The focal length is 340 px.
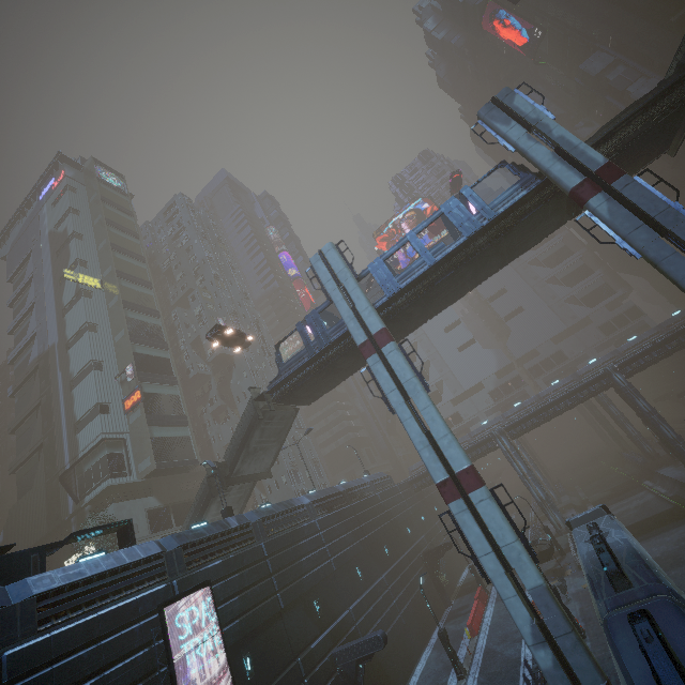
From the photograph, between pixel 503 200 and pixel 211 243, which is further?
pixel 211 243

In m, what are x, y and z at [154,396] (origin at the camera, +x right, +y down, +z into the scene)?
(-23.27, 6.70, 42.44)

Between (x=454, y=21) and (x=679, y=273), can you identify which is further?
(x=454, y=21)

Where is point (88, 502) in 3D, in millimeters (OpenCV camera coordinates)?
(-26255, 16527, 35375)

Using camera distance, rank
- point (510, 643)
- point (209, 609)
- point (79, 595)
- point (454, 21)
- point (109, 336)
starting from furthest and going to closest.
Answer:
point (454, 21)
point (109, 336)
point (510, 643)
point (209, 609)
point (79, 595)

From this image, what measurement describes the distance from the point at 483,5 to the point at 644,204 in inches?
2718

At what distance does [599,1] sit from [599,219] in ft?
179

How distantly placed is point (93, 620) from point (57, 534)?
36.6m

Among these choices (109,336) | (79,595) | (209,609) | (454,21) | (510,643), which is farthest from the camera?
(454,21)

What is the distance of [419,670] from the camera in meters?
24.7

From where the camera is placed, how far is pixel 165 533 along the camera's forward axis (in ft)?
119

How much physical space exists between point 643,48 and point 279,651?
7152 cm

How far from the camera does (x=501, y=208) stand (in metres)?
20.4

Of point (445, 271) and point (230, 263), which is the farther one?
point (230, 263)

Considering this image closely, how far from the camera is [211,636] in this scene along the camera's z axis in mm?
15852

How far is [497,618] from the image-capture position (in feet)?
85.9

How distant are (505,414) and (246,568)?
152 feet

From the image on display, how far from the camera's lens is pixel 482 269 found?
2289 cm

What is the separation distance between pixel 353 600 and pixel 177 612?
46.7 ft

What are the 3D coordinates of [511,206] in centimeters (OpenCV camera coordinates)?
(971, -786, 1972)

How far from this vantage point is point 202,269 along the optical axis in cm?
6788

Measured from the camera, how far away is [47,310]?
166 feet

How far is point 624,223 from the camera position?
16172 millimetres
